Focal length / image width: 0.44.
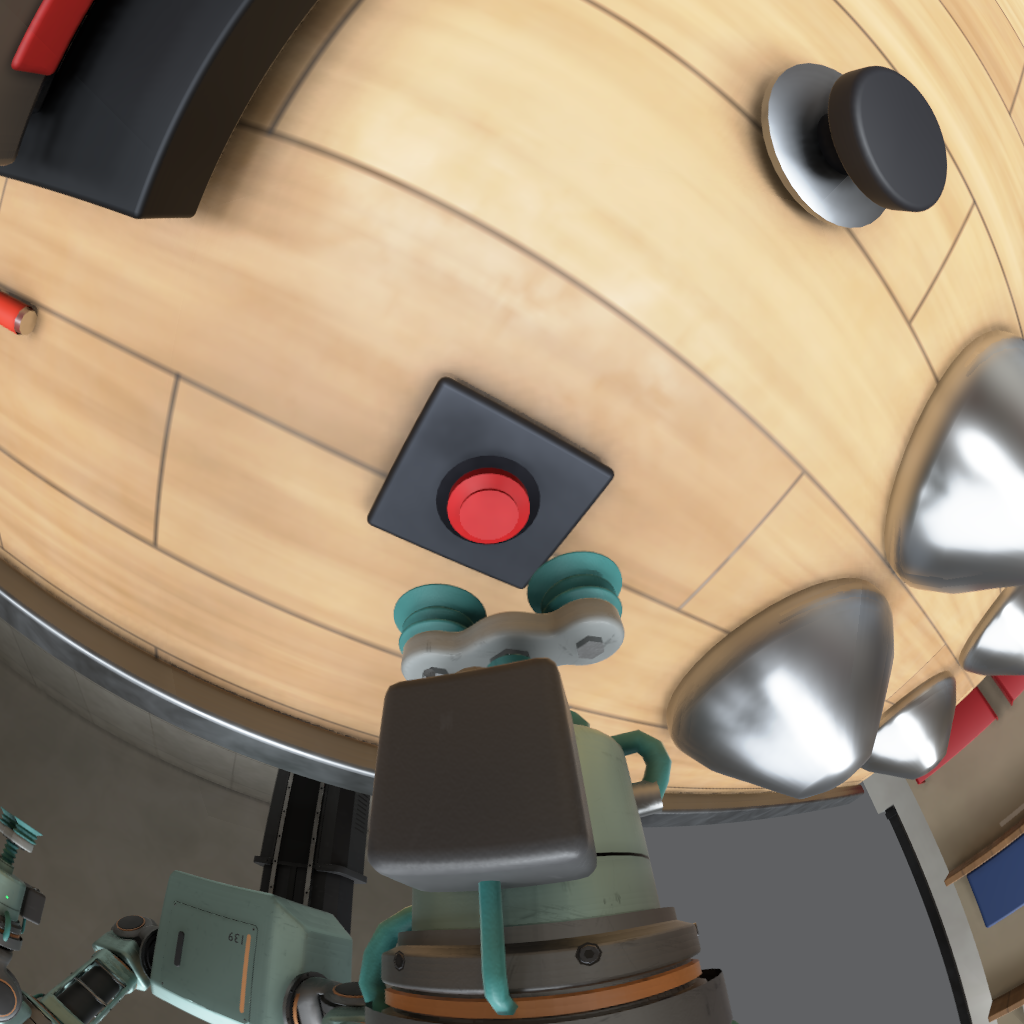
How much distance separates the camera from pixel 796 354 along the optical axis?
0.666ft

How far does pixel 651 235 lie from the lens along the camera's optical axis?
170mm

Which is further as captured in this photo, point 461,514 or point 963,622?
point 963,622

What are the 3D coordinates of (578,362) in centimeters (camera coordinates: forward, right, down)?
(20.3, 3.1, -7.1)

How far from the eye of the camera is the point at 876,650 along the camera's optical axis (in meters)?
0.273

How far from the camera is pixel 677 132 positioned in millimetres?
142

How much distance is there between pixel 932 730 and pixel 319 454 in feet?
3.024

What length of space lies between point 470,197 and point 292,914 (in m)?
0.822

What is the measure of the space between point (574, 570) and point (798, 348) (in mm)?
186

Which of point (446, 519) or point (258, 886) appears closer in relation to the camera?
point (446, 519)

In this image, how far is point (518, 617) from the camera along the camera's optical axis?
129mm

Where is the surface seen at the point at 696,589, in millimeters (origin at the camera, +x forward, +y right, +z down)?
(291, 128, 54)

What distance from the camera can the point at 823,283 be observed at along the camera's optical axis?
0.180 metres

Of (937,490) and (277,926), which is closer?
(937,490)

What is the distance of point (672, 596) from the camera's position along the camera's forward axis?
0.292m

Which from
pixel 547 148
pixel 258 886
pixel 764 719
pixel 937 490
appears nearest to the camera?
pixel 547 148

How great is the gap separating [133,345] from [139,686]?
28.7 cm

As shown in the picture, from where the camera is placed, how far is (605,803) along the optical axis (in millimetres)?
73

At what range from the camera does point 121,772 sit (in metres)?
1.954

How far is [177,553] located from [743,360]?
1.199 feet

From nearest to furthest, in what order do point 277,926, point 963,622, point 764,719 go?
point 764,719 → point 277,926 → point 963,622

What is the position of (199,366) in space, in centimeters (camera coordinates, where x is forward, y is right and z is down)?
(18.4, -16.0, -7.5)

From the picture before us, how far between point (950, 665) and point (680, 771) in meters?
0.559
